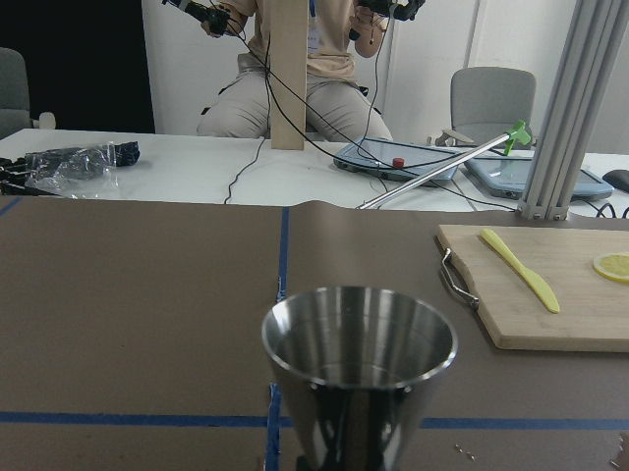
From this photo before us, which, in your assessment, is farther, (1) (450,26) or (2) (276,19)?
(1) (450,26)

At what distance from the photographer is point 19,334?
1.404 ft

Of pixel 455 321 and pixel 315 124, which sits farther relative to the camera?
pixel 315 124

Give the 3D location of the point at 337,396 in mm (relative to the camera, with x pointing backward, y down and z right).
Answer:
(-172, 60, 8)

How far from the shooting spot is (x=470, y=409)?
37.6cm

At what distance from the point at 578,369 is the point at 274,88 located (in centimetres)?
100.7

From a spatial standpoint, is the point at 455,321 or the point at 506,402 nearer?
the point at 506,402

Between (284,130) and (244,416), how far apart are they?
100.2 cm

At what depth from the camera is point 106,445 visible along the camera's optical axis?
12.99 inches

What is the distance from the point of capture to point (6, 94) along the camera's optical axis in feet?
6.357

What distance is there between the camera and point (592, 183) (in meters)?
1.093

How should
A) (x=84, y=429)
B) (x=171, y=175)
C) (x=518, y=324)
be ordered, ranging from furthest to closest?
(x=171, y=175) → (x=518, y=324) → (x=84, y=429)

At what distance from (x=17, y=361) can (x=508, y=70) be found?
7.384ft

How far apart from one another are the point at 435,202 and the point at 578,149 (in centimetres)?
38.1

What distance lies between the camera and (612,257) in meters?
0.565

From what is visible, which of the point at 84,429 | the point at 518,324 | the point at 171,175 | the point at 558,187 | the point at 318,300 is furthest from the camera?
the point at 171,175

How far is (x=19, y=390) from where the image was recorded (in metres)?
0.370

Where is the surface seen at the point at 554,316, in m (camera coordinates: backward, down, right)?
(-0.466, 0.080, 0.245)

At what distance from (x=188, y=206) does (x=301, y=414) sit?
1.800ft

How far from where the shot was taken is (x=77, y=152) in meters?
0.983

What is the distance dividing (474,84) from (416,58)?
51.4cm

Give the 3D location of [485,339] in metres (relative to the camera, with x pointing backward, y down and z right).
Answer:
(-0.455, 0.101, 0.169)

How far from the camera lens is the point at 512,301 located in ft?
1.591
